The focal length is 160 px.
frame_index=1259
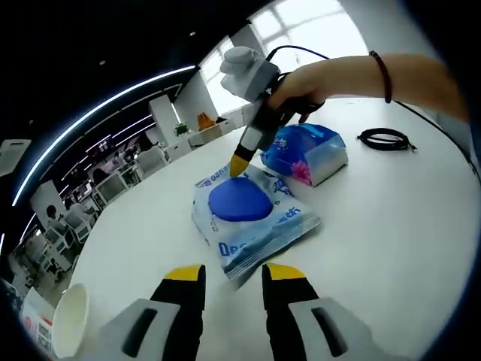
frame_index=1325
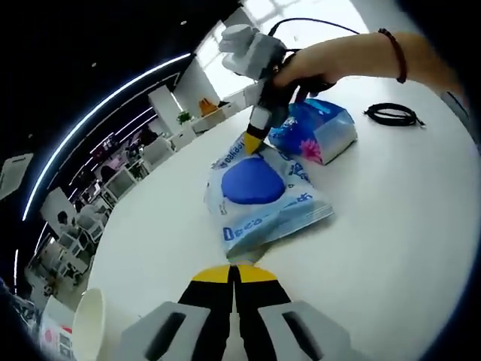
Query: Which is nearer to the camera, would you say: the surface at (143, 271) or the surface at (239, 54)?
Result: The surface at (239, 54)
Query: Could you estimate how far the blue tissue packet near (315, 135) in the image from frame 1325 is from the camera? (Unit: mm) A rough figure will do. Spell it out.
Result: One hundred seventy-six millimetres
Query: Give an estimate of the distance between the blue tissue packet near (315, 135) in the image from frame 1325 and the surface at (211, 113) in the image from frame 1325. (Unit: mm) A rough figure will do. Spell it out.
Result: Three thousand three hundred eighty-seven millimetres
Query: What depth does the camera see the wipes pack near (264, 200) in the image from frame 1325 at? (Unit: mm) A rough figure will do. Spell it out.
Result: One hundred sixty-four millimetres
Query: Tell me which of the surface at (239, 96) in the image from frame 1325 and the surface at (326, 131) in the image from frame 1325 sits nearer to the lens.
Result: The surface at (326, 131) in the image from frame 1325
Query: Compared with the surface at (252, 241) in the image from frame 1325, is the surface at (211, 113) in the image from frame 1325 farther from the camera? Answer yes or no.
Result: Yes
